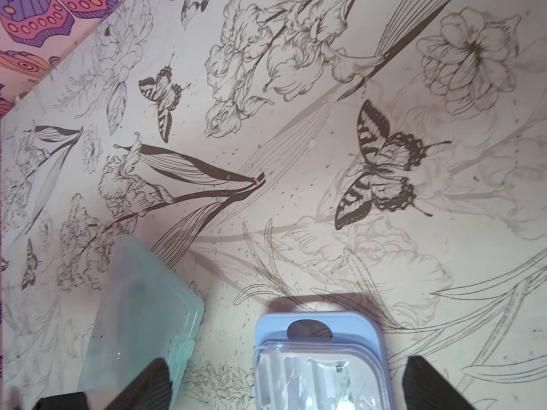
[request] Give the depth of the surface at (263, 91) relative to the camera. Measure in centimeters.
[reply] 26.7 cm
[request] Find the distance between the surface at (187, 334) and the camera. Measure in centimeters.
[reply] 29.6 cm
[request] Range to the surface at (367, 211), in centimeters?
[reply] 20.9 cm
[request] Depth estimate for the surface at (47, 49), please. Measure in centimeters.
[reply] 52.7 cm
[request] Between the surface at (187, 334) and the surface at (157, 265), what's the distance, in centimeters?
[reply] 7.9 cm
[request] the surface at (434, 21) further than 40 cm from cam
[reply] No
